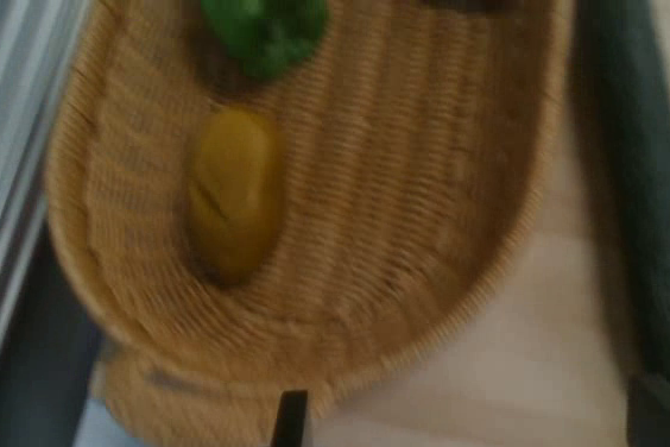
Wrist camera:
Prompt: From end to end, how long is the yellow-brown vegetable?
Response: 9.7 centimeters.

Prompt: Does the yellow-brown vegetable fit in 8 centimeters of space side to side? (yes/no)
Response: Yes.

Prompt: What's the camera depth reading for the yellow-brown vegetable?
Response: 38.2 centimeters.

